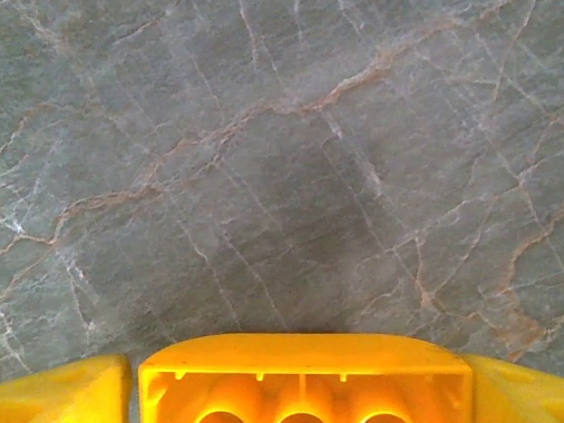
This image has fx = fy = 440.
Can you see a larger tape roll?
No

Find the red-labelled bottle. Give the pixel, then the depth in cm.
There isn't a red-labelled bottle in this view.

Find the grey veined table and give the pixel.
(285, 149)

Give me the depth of point (522, 276).
That's 9.9 centimetres.

Find the distance between point (530, 279) and the camera.
It's about 9.9 centimetres away.

